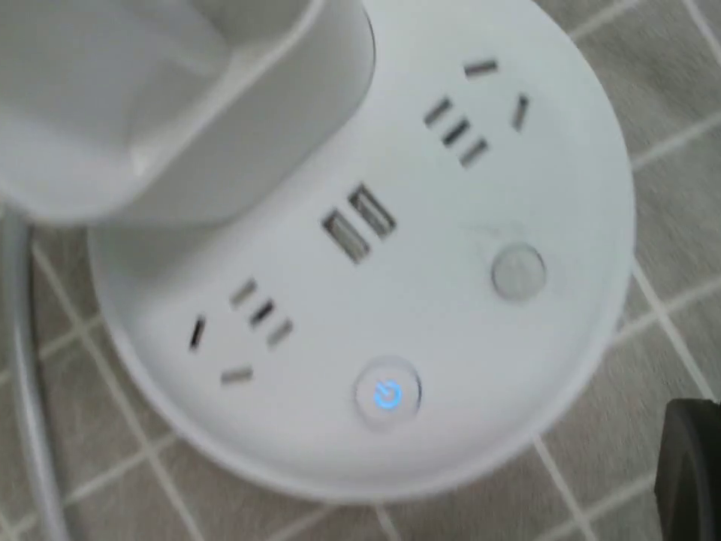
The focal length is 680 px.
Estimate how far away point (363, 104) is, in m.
0.16
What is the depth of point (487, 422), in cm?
16.6
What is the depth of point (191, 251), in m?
0.16
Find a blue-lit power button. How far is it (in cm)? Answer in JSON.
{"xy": [387, 394], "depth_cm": 16.2}
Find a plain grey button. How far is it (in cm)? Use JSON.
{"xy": [517, 270], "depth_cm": 16.2}
